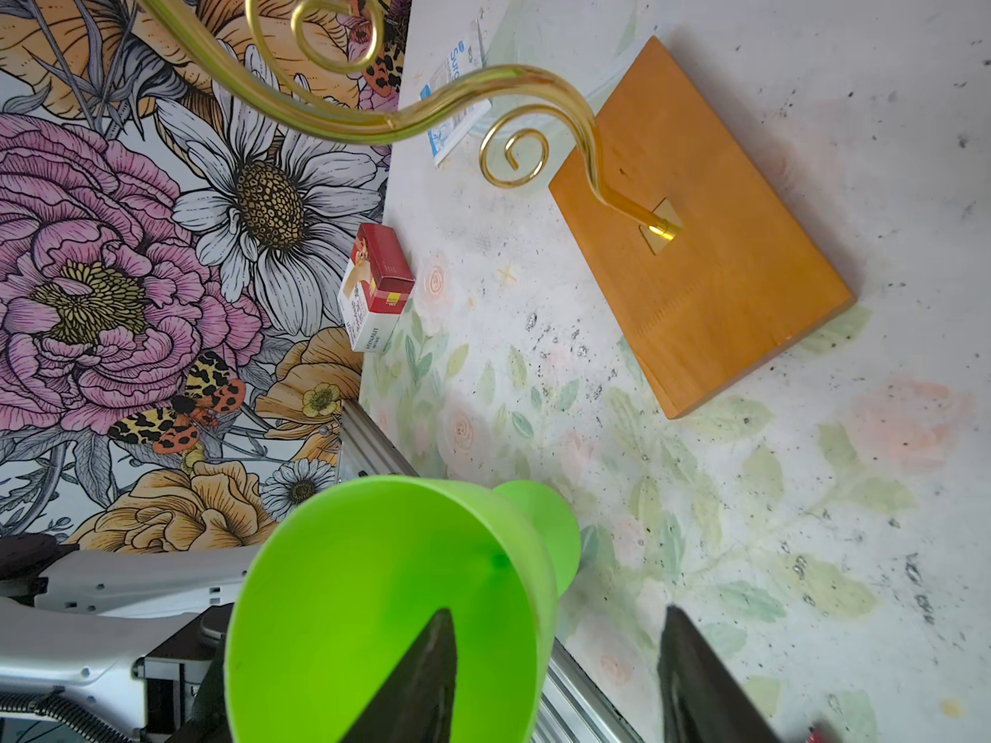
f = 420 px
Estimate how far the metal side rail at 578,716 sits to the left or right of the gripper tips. right 0.017 m
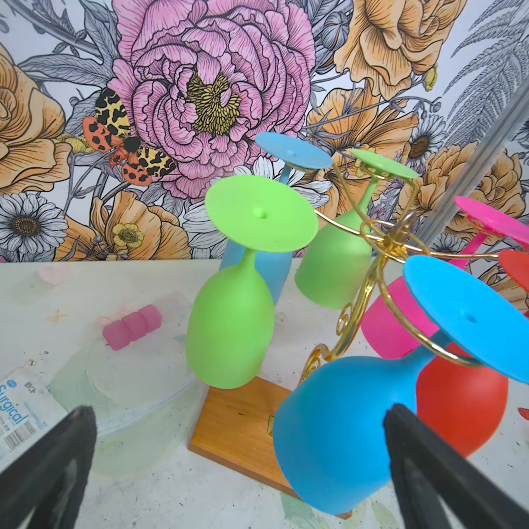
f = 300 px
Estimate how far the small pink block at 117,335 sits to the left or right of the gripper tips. left 0.195 m
